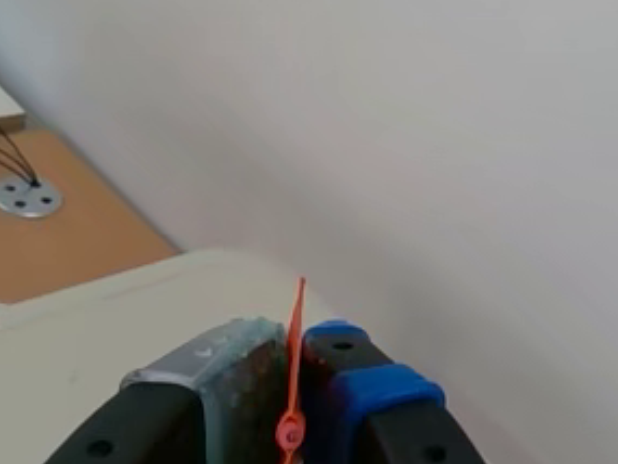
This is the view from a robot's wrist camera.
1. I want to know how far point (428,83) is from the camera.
About 697 mm from the camera.
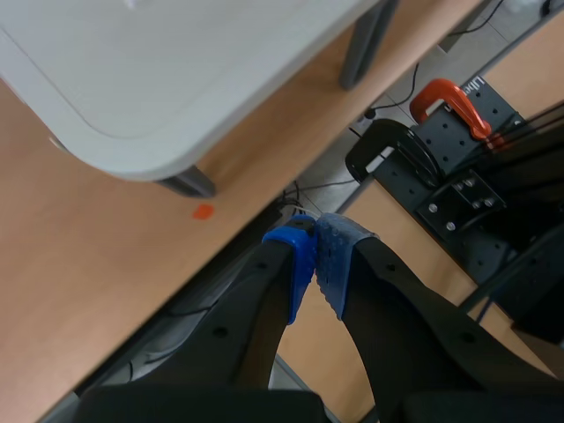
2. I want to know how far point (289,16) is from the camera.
About 231 mm from the camera.
